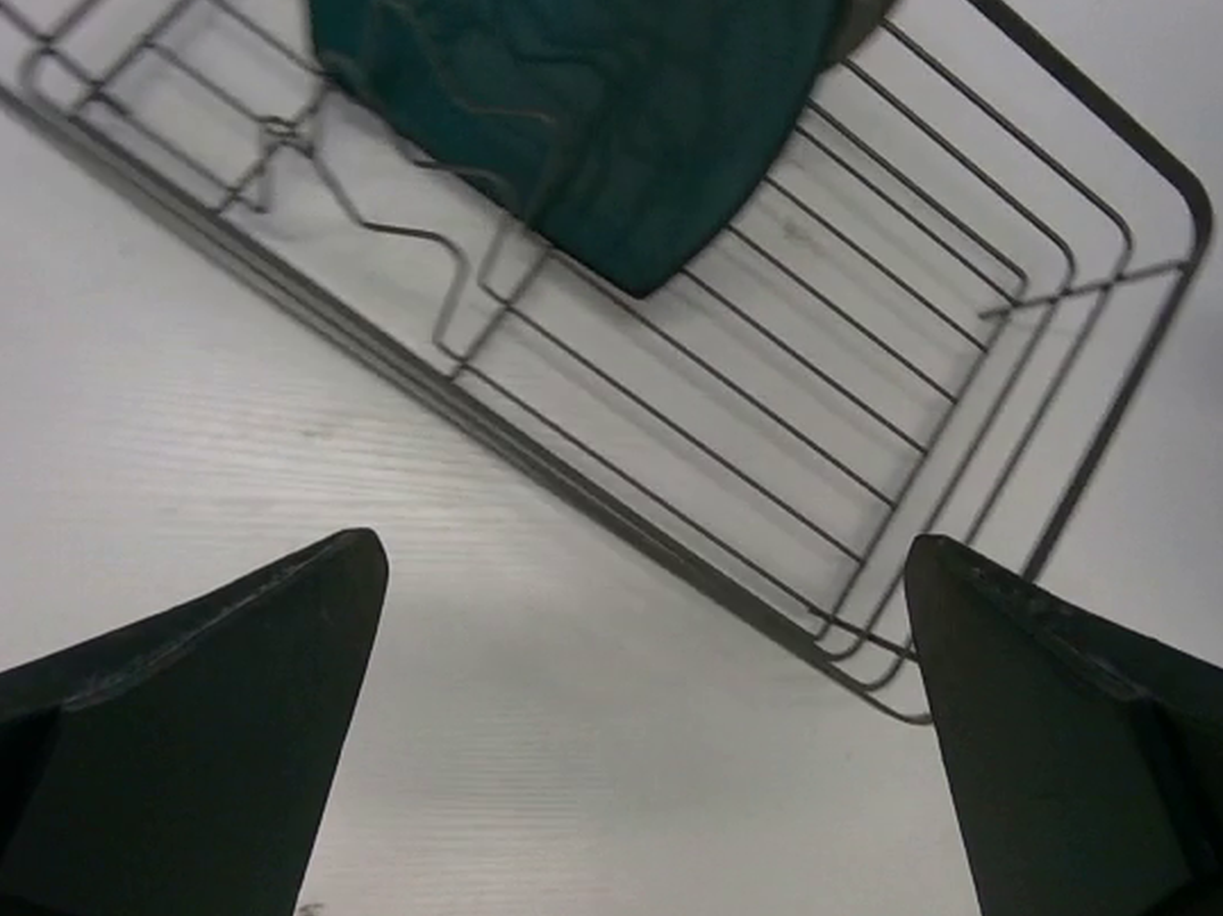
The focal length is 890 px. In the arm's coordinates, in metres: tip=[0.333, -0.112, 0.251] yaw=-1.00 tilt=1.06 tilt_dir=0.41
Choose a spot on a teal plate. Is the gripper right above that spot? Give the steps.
Teal plate: at (603, 51)
Where the gripper would land: (506, 565)
Offset right in the image ≈ 0.014 m
Offset up in the image ≈ 0.166 m
Image right, in the arm's axes = (cos(yaw), sin(yaw)) = (cos(-1.00), sin(-1.00)) = (0.540, -0.841)
Image up, in the arm's axes = (-sin(yaw), cos(yaw)) = (0.841, 0.540)
Move = offset right × image right + offset up × image up = 0.014 × (0.540, -0.841) + 0.166 × (0.841, 0.540) = (0.147, 0.078) m
New position = tip + move = (0.333, -0.112) + (0.147, 0.078) = (0.480, -0.034) m
Distance to move = √(0.147² + 0.078²) = 0.166 m
Lined up (within 0.02 m)? 0.166 ≥ 0.02, so no
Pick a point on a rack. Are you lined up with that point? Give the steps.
Rack: at (910, 346)
Where the gripper would land: (506, 565)
Offset right in the image ≈ 0.187 m
Offset up in the image ≈ 0.107 m
Image right, in the arm's axes = (cos(yaw), sin(yaw)) = (cos(-1.00), sin(-1.00)) = (0.540, -0.841)
Image up, in the arm's axes = (-sin(yaw), cos(yaw)) = (0.841, 0.540)
Move = offset right × image right + offset up × image up = 0.187 × (0.540, -0.841) + 0.107 × (0.841, 0.540) = (0.191, -0.099) m
New position = tip + move = (0.333, -0.112) + (0.191, -0.099) = (0.524, -0.211) m
Distance to move = √(0.191² + (-0.099)²) = 0.215 m
Lined up (within 0.02 m)? 0.215 ≥ 0.02, so no
